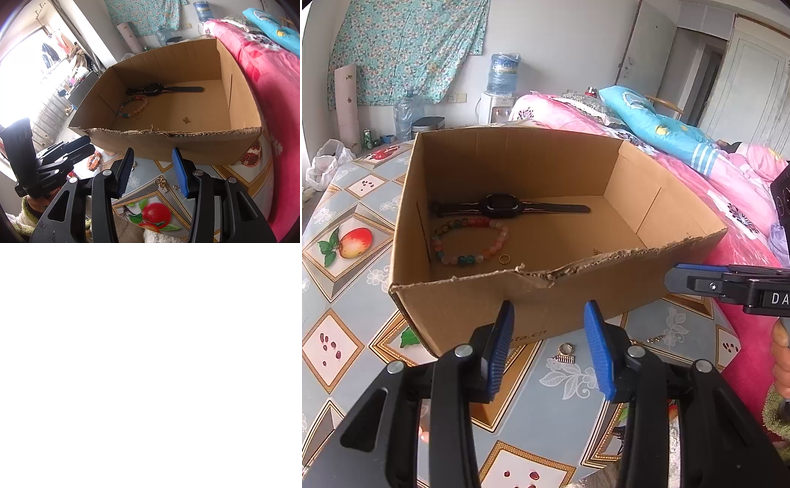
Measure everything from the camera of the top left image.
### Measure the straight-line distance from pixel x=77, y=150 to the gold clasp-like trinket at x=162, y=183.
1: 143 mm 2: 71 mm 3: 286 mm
1: 143 mm

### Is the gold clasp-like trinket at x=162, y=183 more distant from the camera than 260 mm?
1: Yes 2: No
2: No

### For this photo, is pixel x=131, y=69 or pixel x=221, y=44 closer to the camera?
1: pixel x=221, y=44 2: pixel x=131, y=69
1: pixel x=221, y=44

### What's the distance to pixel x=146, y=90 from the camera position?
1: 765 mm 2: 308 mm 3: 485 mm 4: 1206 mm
2: 308 mm

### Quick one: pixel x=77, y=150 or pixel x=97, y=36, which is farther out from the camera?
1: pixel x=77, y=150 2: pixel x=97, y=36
2: pixel x=97, y=36

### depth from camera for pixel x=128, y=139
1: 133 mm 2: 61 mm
1: 133 mm

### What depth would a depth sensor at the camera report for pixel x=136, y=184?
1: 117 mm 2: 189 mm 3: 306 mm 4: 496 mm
2: 189 mm

